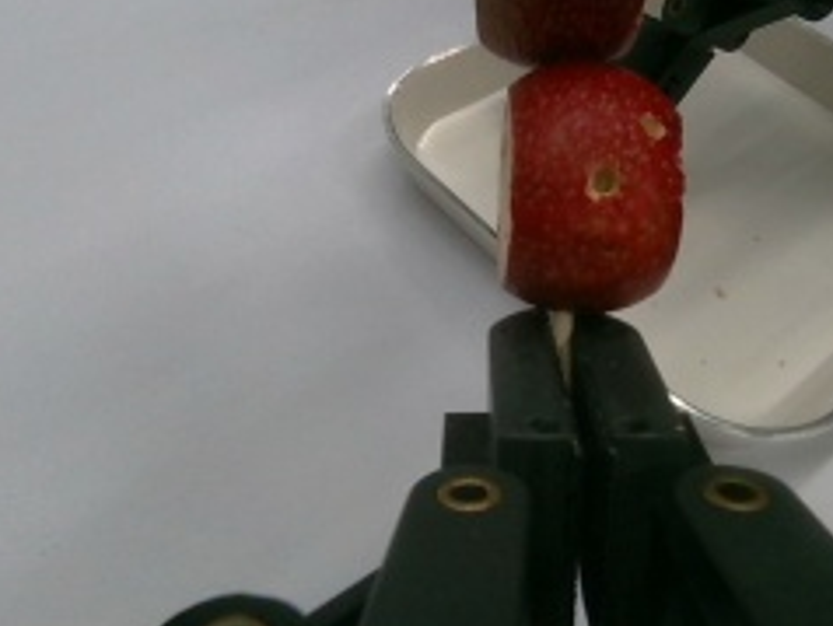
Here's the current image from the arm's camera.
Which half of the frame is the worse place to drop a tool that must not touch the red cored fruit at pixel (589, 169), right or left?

Right.

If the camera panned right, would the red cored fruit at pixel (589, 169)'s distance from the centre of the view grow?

No.

